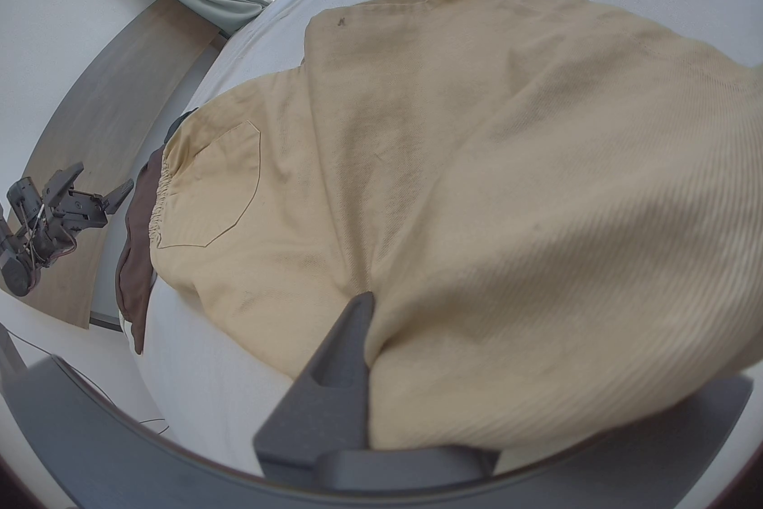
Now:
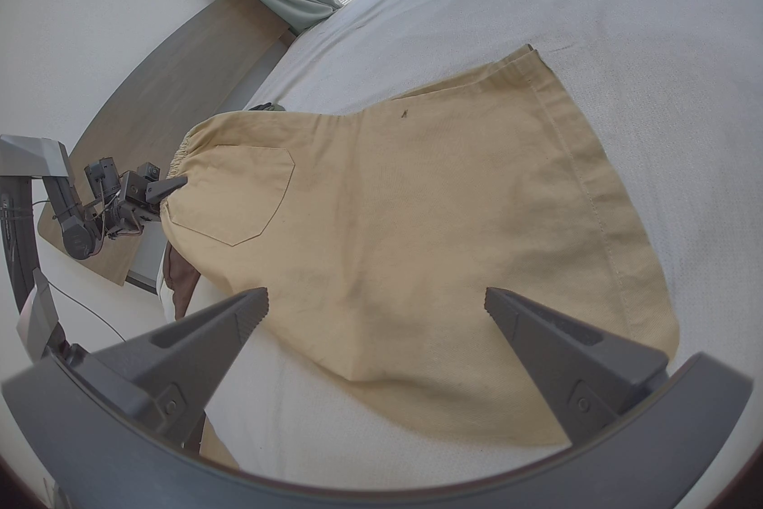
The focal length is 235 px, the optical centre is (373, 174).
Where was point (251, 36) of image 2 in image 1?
[181, 44]
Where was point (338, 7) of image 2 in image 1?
[267, 4]
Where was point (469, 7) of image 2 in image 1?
out of view
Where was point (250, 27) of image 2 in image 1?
[179, 35]
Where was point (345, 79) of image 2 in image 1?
[265, 68]
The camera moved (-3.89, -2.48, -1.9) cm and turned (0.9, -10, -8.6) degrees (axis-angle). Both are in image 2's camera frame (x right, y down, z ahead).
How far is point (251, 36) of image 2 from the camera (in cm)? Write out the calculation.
Match in image 1: (181, 44)
Lens distortion: too large to triangulate
Estimated depth ~ 103.4 cm
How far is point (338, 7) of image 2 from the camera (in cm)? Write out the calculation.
Match in image 1: (267, 4)
Lens distortion: too large to triangulate
Estimated depth ~ 109.5 cm
